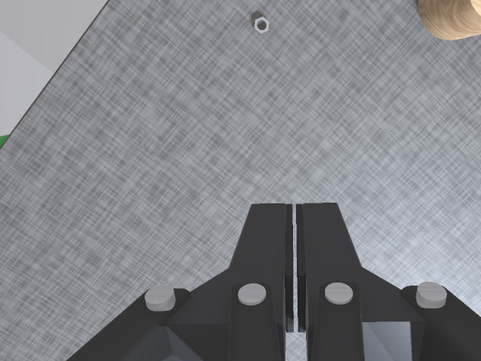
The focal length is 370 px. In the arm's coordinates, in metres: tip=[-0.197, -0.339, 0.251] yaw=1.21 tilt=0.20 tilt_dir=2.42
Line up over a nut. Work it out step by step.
Nut: pixel (261, 20)
Where the gripper would land: (275, 134)
Error right in the image ~ -0.007 m
Error up in the image ~ 0.080 m
Image right, in the arm's axes = (cos(yaw), sin(yaw)) = (cos(1.21), sin(1.21)) = (0.353, 0.936)
Image up, in the arm's axes = (-sin(yaw), cos(yaw)) = (-0.936, 0.353)
Move = error right * image right + error up * image up = -0.007 * (0.353, 0.936) + 0.080 * (-0.936, 0.353) = (-0.077, 0.022) m
Goal = tip + move = (-0.197, -0.339) + (-0.077, 0.022) = (-0.274, -0.317) m
Distance to move = sqrt((-0.077)**2 + 0.022**2) = 0.080 m
Lined up to begin with (within 0.02 m)? 0.080 >= 0.02, so no
